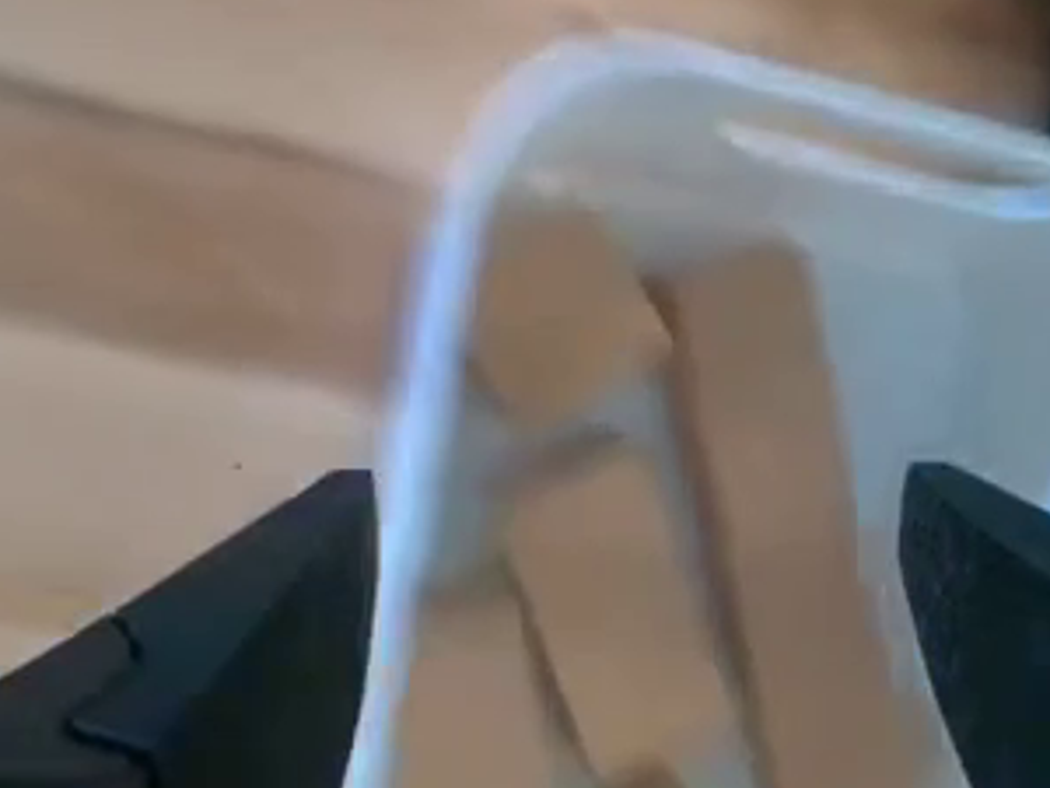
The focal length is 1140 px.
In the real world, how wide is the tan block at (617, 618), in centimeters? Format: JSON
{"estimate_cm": 3.4}
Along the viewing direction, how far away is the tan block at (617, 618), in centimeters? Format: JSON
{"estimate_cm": 23.2}
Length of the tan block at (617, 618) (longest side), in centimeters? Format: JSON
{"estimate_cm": 6.9}
